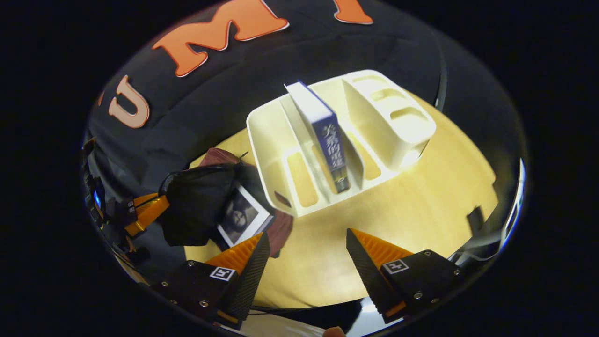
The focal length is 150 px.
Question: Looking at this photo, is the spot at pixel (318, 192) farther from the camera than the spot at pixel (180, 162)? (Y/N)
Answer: N

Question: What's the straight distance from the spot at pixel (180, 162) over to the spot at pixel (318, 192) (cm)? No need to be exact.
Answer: 58

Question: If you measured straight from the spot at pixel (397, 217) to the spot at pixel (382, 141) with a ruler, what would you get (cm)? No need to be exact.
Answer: 19

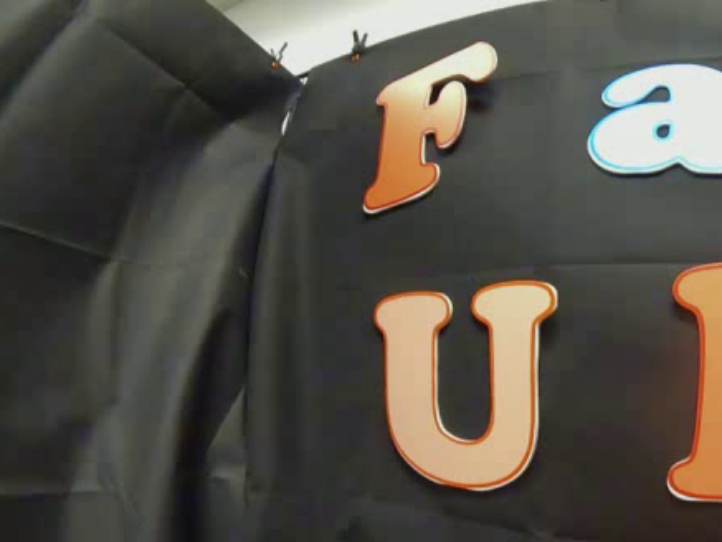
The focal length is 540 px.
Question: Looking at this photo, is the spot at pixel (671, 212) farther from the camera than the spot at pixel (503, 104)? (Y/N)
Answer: N

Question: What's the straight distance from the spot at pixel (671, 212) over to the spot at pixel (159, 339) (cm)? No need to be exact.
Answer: 76

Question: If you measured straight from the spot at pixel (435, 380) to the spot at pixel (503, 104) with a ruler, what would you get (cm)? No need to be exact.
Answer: 47

